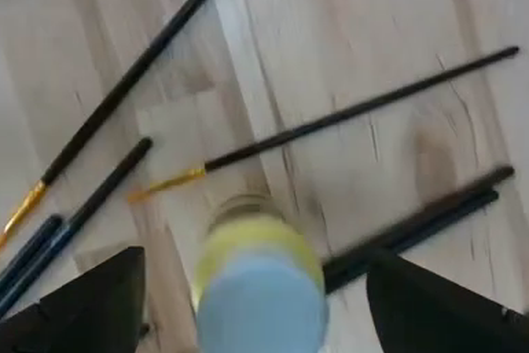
Input: What is the Euclidean distance from the gripper fingertips to the small paint bottle at x=260, y=283 in cm? Roughly is fine. Number only.
Output: 2
